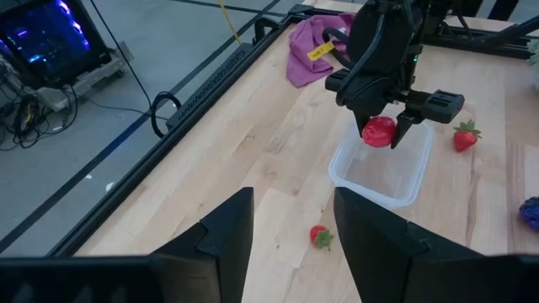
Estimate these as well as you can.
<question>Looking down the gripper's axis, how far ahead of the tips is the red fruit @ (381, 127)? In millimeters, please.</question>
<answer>291 millimeters ahead.</answer>
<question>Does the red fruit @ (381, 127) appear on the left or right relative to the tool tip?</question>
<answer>right</answer>
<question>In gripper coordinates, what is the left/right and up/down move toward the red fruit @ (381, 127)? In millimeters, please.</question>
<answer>It's 149 millimeters right and 44 millimeters down.</answer>
